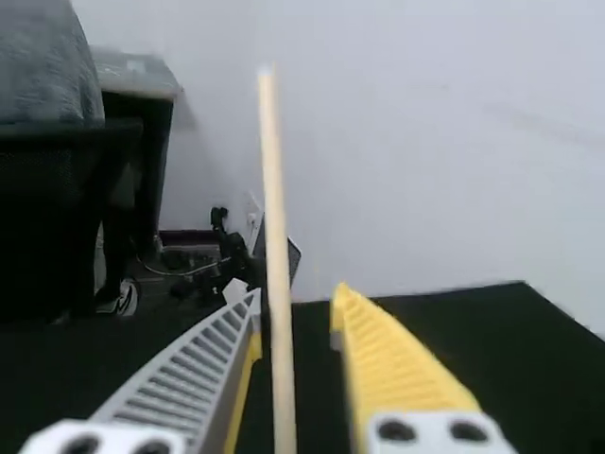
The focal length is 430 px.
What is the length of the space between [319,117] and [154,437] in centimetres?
118.9

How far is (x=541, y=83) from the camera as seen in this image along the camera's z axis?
0.664 m

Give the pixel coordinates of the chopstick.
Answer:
[276, 265]

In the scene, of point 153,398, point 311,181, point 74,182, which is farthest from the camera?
point 311,181

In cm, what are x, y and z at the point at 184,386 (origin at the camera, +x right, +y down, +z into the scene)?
(-2.2, 3.4, 8.9)

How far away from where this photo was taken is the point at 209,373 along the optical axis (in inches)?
3.68

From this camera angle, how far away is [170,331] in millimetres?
399

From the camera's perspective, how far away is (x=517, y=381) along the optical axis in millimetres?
464

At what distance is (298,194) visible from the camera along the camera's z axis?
133.4 centimetres

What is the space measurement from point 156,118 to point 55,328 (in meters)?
1.333

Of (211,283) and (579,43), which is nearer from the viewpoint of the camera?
(579,43)

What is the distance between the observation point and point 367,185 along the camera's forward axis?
104.0 centimetres

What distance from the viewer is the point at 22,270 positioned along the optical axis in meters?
0.596

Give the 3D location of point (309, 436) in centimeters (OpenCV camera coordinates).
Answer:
(1.4, 17.0, 34.2)

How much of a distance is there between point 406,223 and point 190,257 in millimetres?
1119

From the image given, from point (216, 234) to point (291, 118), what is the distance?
71.8 centimetres

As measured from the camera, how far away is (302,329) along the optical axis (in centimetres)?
45.2

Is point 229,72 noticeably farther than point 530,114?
Yes
